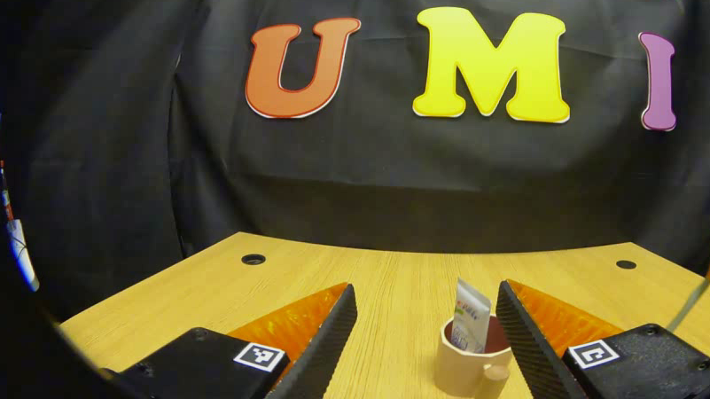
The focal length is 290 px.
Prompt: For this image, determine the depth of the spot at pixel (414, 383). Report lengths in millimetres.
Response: The depth is 241 millimetres.

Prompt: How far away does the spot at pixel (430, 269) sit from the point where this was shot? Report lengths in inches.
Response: It's 21.0 inches away.

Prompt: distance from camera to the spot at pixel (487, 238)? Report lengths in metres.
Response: Estimated at 0.572 metres.

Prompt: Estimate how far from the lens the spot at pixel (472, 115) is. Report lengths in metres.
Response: The spot at pixel (472, 115) sits about 0.525 metres away.

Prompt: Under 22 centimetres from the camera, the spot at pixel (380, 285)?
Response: no

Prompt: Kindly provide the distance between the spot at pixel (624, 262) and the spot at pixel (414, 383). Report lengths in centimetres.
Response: My estimate is 56.9 centimetres.

